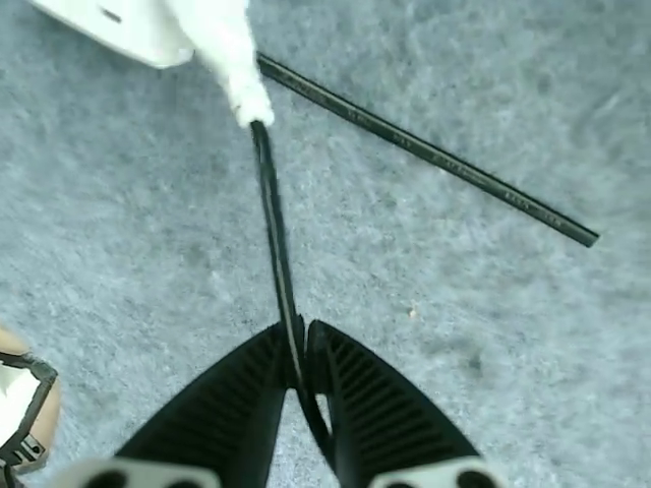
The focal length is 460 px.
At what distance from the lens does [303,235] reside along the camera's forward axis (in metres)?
0.17

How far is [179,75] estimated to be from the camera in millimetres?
147

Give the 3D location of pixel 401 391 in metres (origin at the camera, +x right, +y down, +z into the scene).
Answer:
(0.013, 0.031, 0.097)

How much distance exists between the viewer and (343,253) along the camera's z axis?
0.17 meters

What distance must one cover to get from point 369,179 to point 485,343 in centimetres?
7.7

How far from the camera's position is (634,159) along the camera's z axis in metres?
0.14

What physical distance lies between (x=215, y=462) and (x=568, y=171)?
126mm

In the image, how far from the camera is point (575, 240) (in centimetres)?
15.0

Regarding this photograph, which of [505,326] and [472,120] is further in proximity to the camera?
[505,326]

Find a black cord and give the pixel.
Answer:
(267, 193)

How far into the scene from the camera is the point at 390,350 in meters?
0.18

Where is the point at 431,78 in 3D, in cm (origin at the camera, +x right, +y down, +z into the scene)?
(2.8, -4.9, 13.5)

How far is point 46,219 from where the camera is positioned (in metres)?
0.18

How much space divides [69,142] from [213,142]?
0.05m

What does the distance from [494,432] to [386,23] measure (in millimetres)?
163

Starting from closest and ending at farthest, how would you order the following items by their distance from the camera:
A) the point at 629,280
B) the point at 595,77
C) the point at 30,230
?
the point at 595,77, the point at 629,280, the point at 30,230

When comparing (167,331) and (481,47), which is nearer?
(481,47)

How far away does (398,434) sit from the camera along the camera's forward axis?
0.09 metres
